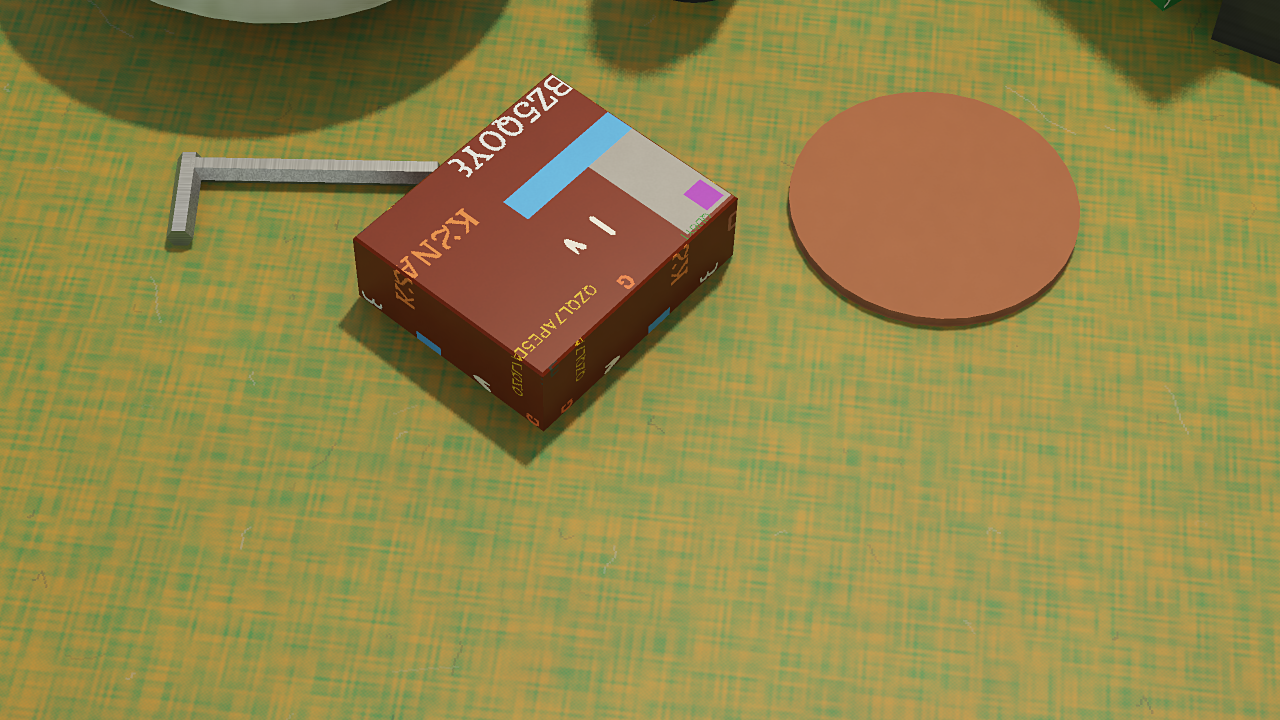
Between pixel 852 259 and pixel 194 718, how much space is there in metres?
0.241

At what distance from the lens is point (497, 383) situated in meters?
0.722

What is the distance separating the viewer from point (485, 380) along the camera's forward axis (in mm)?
727

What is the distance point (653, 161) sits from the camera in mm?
745

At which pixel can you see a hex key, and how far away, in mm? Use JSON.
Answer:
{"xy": [277, 173], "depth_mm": 769}

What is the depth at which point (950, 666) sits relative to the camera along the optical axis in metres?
0.682

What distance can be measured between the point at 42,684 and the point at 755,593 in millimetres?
196

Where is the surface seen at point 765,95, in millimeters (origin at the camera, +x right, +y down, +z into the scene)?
(40, -85, 800)

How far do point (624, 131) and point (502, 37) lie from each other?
0.265ft

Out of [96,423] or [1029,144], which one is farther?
[1029,144]

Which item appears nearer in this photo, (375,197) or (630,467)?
(630,467)

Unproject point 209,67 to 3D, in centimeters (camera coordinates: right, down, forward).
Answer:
(-13.8, -9.4, 80.1)

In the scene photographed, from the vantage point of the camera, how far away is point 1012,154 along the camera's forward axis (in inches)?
30.81

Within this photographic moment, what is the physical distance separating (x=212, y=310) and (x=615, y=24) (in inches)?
6.64

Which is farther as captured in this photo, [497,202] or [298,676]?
[497,202]

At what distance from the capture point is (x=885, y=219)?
766 mm

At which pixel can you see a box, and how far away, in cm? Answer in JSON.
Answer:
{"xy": [545, 249], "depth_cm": 72.5}

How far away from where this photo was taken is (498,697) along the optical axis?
0.673m

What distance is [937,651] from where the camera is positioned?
68.4cm
